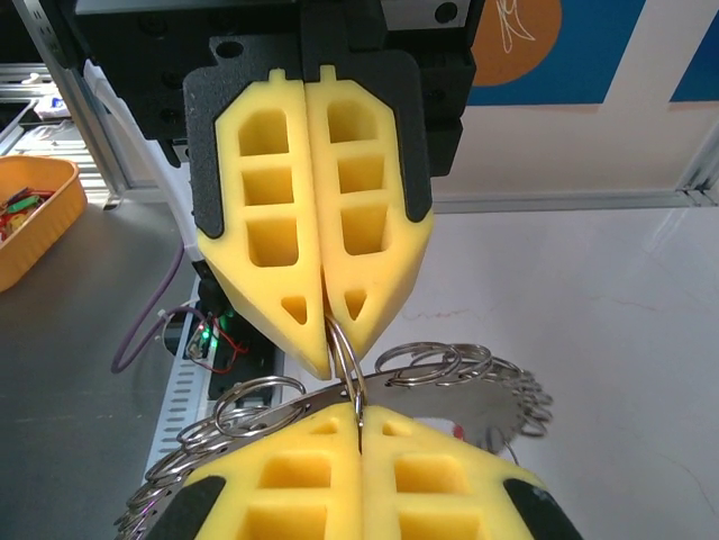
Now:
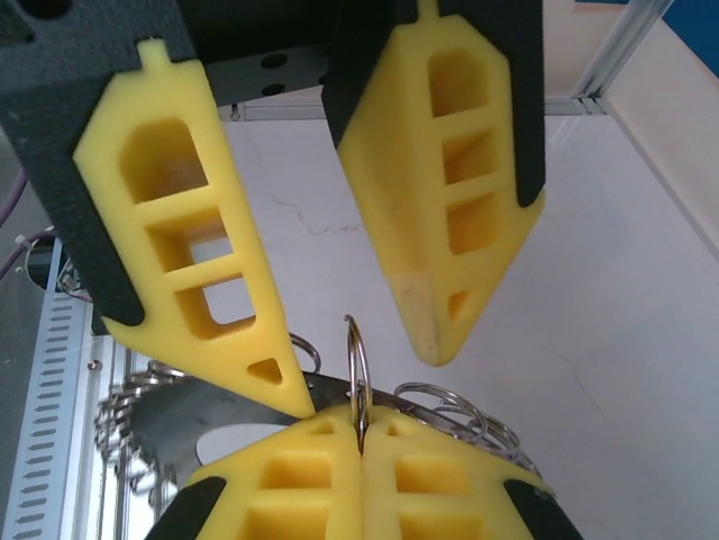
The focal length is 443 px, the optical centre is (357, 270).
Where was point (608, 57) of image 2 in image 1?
[714, 150]
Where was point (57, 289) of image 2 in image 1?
[185, 356]
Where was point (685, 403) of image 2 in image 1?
out of view
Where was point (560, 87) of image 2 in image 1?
[662, 180]
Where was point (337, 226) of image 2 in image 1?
[430, 313]
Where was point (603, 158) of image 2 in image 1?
[717, 250]
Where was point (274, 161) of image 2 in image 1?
hidden
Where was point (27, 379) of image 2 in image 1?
[152, 434]
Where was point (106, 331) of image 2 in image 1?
[219, 396]
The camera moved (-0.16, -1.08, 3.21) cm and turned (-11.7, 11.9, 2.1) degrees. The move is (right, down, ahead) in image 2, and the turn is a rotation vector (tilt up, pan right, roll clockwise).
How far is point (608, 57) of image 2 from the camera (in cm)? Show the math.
Match in image 1: (714, 150)
Lens distortion: small
With the camera's turn undone = (714, 150) rotated by (11.7, -11.9, -2.1) degrees = (597, 58)
Shift in x = 597 − 608 = -11 px
Pixels from centre = 597 − 357 = 240 px
Depth = (focal length × move right − pixels from centre × move ahead) / shift = (443 × (-0.16) − 240 × 3.21) / (-11) = (-70.88 − 770.4) / (-11) = -841.28 / (-11) = 76.5 cm
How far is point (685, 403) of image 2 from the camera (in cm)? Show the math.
Match in image 1: out of view, so can't triangulate
Depth by eye ≈ 48.3 cm
